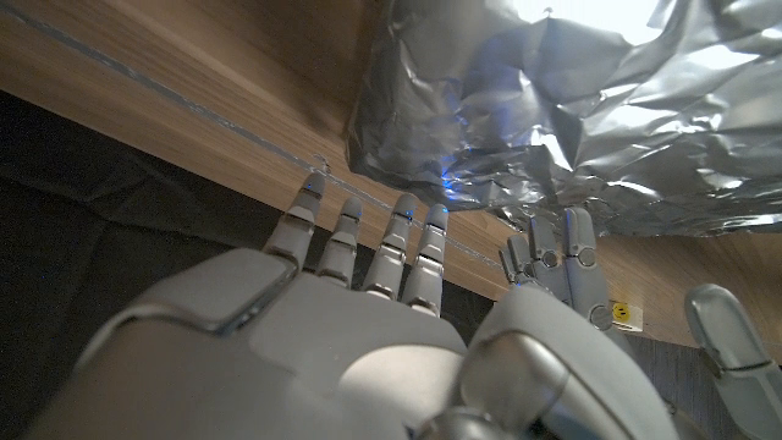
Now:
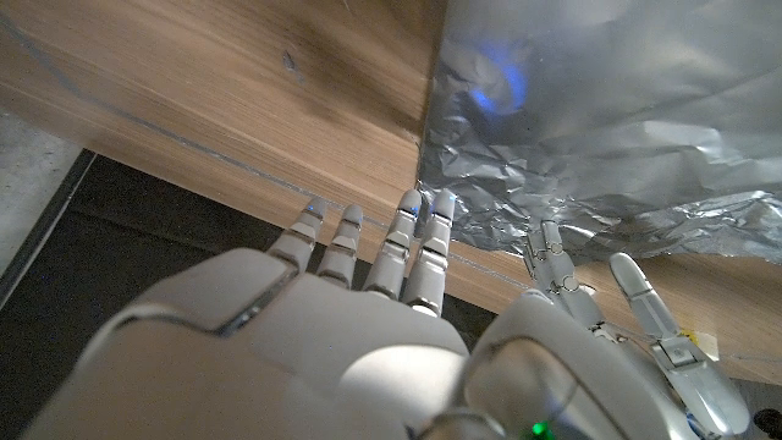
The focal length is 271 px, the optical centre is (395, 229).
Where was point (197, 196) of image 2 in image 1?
out of view
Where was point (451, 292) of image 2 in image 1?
hidden
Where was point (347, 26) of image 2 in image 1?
out of view
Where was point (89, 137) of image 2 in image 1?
out of view
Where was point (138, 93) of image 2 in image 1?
out of view
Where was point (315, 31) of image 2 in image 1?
out of view
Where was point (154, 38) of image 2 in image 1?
out of view
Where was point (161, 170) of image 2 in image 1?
out of view
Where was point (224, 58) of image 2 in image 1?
out of view
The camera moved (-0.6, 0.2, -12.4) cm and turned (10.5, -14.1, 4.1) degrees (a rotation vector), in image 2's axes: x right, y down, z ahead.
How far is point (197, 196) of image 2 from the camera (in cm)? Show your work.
In image 1: out of view, so can't triangulate
Depth by eye: about 58.6 cm
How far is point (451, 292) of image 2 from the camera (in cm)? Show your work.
In image 1: hidden, so can't triangulate
Depth by eye: about 66.5 cm
